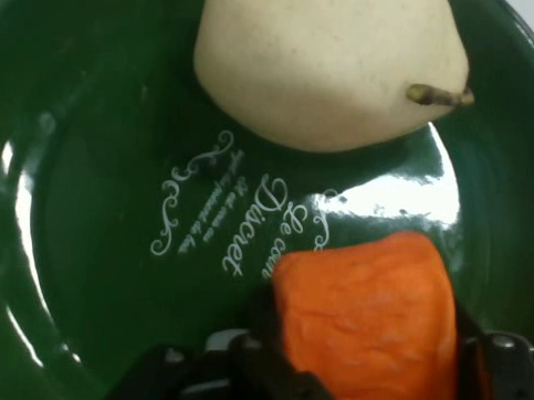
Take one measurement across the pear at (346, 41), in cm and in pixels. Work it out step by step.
Real size: about 8.4 cm
Opposite edges: (196, 41), (461, 41)
Size in the image = 461 - 196 = 265 px
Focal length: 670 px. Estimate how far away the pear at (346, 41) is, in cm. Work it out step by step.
Distance from the camera = focal length * real size / size in the image = 670 * 8.4 / 265 = 21.2 cm
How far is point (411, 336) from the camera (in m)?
0.15
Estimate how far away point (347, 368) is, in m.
0.15
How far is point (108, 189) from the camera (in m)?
0.23
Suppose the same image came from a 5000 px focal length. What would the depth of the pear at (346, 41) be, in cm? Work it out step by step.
Distance from the camera = focal length * real size / size in the image = 5000 * 8.4 / 265 = 158.5 cm
